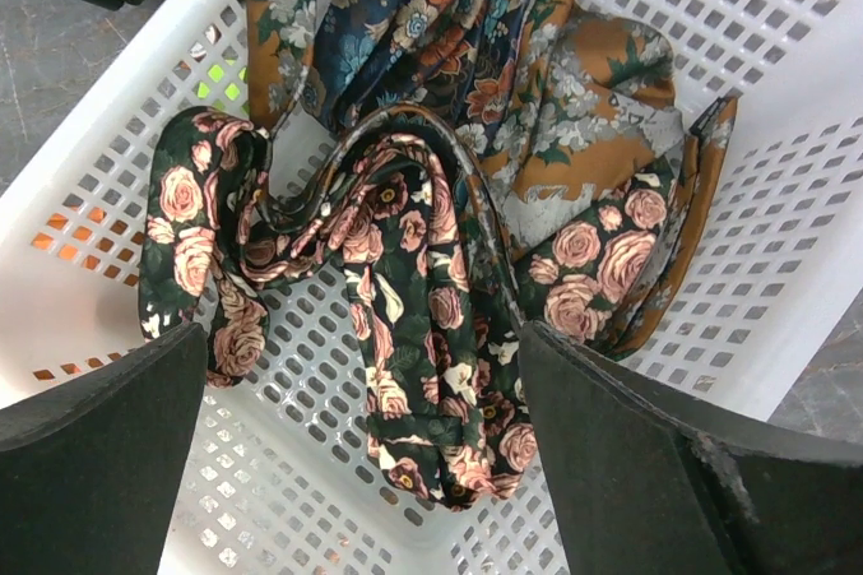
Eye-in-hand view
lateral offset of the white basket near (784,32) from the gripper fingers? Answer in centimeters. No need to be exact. right 19 centimeters
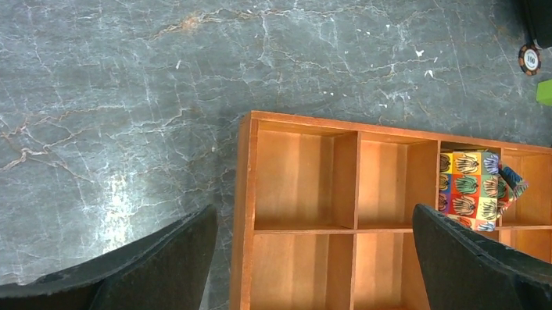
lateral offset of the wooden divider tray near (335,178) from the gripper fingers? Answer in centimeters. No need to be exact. right 2 centimeters
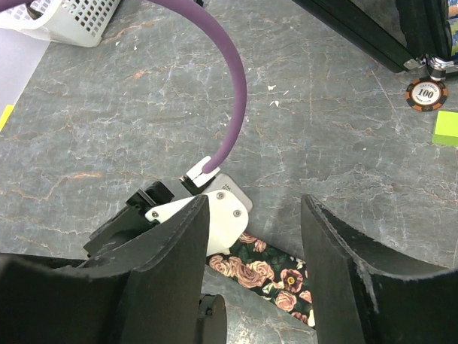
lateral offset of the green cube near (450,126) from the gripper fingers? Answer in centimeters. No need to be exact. right 18 centimeters
